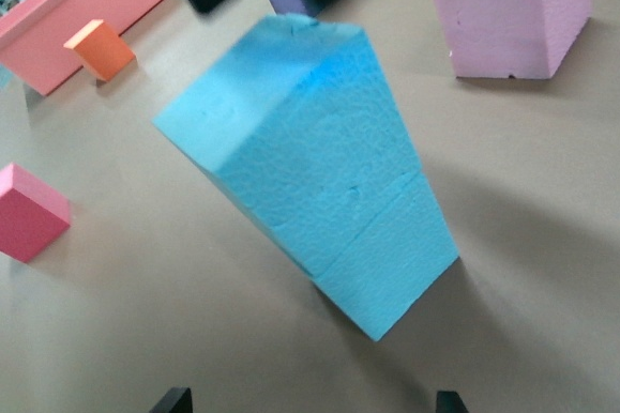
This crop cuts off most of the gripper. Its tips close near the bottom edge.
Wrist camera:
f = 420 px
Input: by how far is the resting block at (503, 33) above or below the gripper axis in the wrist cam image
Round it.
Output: 18 centimeters up
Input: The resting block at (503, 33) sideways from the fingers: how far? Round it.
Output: 11 centimeters right
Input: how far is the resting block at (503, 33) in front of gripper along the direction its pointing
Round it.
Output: 10 centimeters
